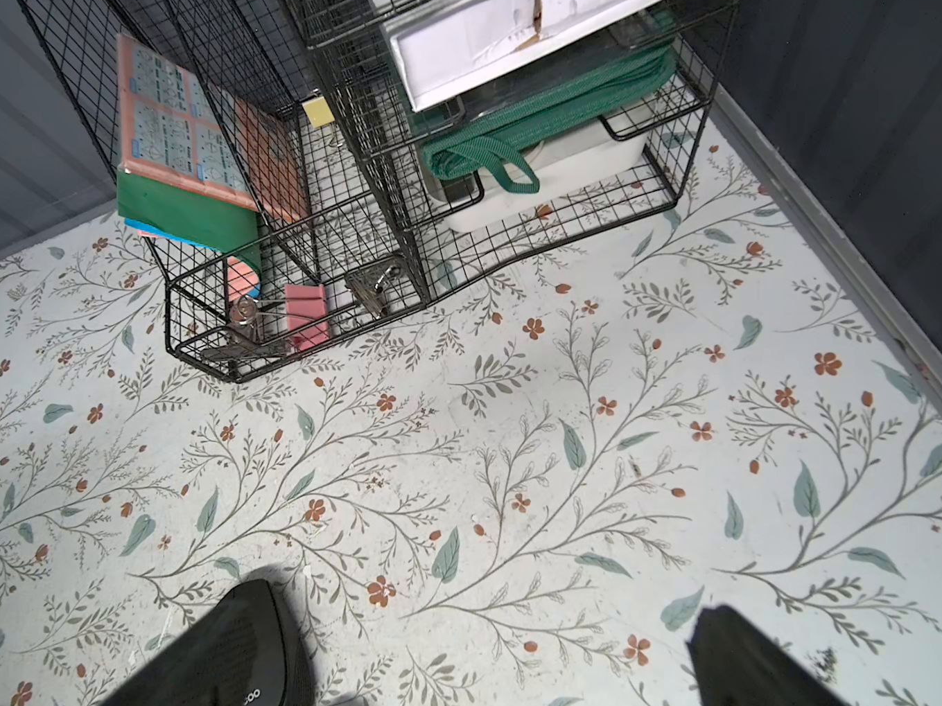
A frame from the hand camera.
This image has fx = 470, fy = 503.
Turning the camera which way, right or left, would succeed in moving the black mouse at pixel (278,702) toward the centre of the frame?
Left
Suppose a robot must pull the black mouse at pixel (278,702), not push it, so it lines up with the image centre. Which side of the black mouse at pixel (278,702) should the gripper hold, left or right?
Right
